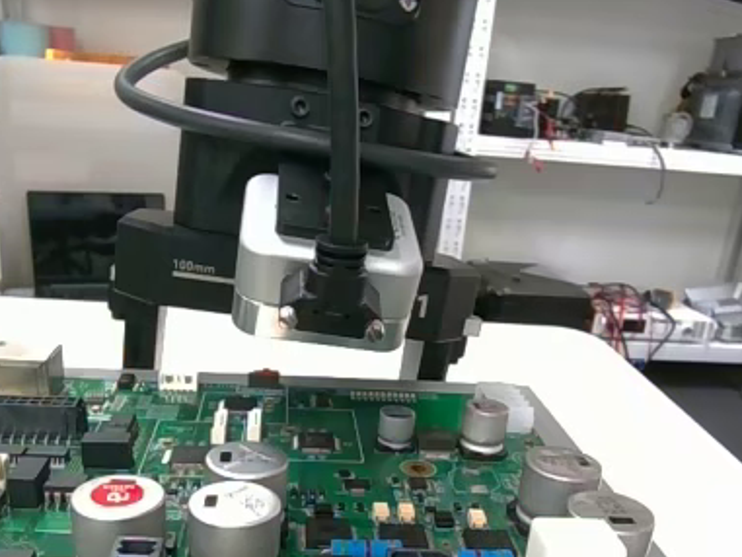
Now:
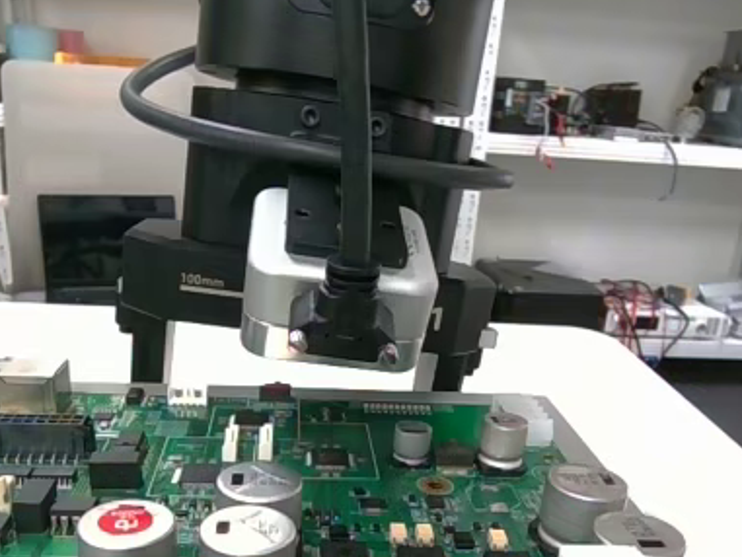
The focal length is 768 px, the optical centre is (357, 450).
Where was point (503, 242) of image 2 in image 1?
[492, 244]
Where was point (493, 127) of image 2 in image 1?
[483, 130]
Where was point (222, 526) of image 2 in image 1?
[210, 500]
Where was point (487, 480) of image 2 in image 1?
[469, 464]
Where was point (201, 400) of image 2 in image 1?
[191, 386]
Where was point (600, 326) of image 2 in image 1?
[587, 327]
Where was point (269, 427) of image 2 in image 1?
[258, 412]
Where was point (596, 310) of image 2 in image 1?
[584, 312]
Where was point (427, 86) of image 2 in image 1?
[413, 80]
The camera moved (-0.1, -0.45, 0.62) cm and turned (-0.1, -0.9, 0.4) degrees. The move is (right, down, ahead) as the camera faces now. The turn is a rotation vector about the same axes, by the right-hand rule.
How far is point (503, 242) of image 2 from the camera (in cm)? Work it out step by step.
In image 1: (492, 244)
Lens distortion: small
Corrected for the turn = (492, 244) rotated by (0.1, 0.9, -0.4) degrees = (503, 241)
Disparity in y = 241 − 242 = -1 px, too small to triangulate
Depth ≈ 270.6 cm
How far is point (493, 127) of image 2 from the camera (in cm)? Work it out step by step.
In image 1: (483, 130)
Lens distortion: small
Corrected for the turn = (483, 130) rotated by (0.1, 0.9, -0.4) degrees = (493, 127)
Disparity in x = 493 − 493 = 0 px, too small to triangulate
Depth ≈ 228.0 cm
